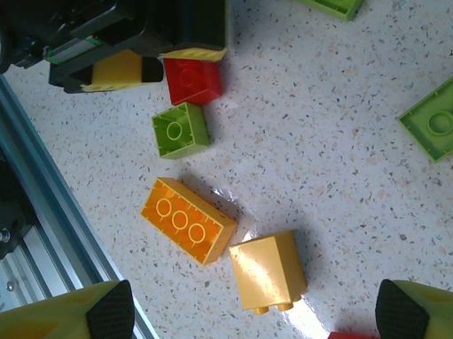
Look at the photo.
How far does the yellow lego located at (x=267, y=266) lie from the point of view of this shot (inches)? About 7.8in.
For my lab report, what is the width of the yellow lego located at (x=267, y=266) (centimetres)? About 4.1cm.
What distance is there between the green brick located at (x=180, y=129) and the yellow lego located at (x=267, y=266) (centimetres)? About 11.5cm.
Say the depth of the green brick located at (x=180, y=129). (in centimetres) About 25.0cm.
